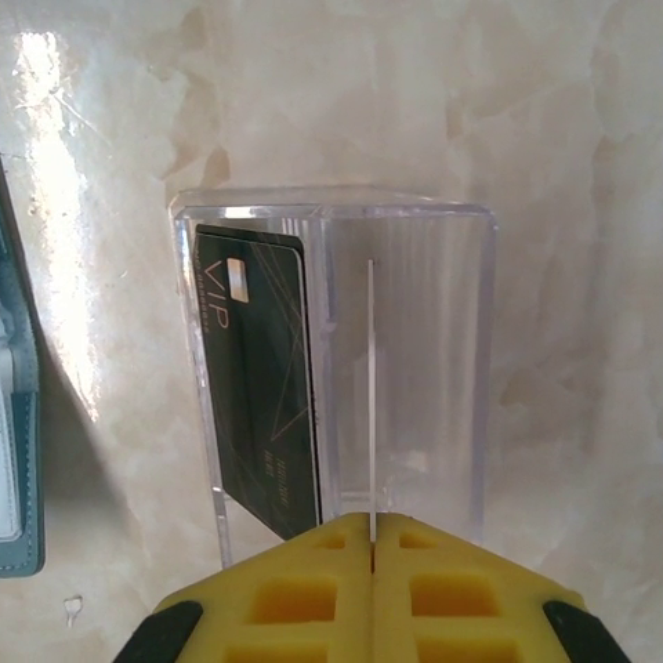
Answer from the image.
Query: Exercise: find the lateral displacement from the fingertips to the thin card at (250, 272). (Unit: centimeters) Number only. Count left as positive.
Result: 2.9
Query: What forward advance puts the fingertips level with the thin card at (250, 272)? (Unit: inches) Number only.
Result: 2.2
